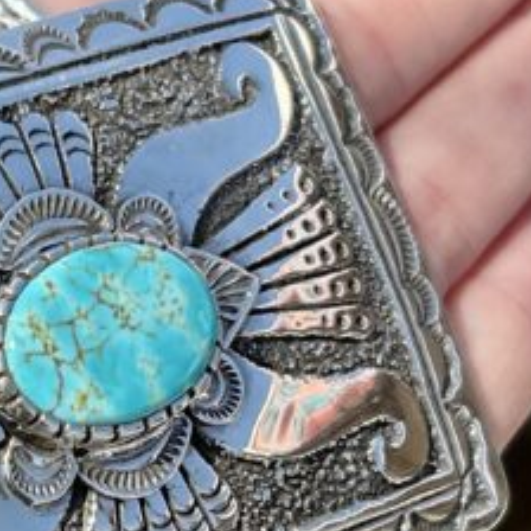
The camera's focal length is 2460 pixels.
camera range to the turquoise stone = 0.230 metres
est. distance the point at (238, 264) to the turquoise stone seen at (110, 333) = 0.017 metres
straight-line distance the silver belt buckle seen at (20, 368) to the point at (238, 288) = 0.025 metres
